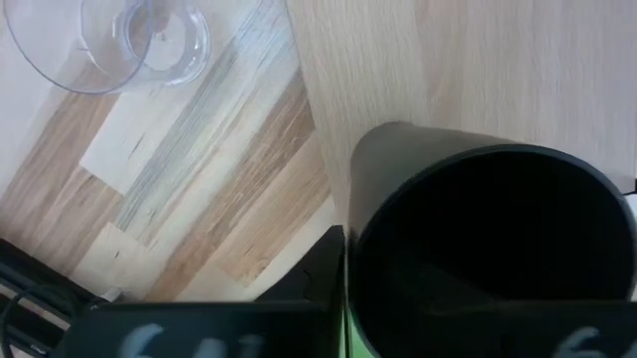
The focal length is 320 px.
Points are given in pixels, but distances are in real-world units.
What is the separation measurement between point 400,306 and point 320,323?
36 mm

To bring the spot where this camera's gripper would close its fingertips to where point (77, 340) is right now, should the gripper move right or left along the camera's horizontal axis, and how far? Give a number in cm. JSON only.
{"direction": "left", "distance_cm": 3.8}

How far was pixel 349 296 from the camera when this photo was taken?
0.09 m

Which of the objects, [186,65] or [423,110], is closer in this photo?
[423,110]

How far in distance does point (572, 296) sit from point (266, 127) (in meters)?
0.21

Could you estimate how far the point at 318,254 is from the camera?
0.08 meters

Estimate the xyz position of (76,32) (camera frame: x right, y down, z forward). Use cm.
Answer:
(-17.8, -10.9, 23.1)

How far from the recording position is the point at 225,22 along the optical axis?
228 millimetres

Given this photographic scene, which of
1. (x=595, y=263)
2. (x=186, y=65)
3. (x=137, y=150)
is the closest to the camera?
(x=595, y=263)

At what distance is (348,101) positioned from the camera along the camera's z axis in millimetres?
199

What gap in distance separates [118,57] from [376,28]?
0.618 ft

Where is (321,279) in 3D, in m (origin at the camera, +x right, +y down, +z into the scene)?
(0.000, 0.020, 0.067)

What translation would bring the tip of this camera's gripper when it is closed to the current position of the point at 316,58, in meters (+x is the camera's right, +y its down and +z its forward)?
(-0.013, -0.093, 0.083)

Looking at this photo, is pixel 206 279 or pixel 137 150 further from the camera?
pixel 206 279

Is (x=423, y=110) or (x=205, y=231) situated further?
(x=205, y=231)

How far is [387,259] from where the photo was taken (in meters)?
0.08

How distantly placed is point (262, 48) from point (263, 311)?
0.23 m

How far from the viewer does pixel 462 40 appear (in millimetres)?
188

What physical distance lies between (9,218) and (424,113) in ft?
1.15

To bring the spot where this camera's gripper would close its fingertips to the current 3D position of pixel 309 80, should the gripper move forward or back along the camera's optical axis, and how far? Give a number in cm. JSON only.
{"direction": "forward", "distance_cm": 8.7}

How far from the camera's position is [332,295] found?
0.201 feet

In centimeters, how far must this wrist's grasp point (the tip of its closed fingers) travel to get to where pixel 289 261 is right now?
18.5

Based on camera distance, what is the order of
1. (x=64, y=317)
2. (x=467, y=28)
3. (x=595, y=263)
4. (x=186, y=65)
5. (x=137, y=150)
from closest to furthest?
(x=595, y=263), (x=467, y=28), (x=186, y=65), (x=137, y=150), (x=64, y=317)

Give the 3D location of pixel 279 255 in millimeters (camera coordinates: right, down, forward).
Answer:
(-37, 63, 282)

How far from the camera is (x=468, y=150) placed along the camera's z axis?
76 mm

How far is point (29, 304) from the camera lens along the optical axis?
0.990 ft

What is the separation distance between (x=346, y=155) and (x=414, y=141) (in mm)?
88
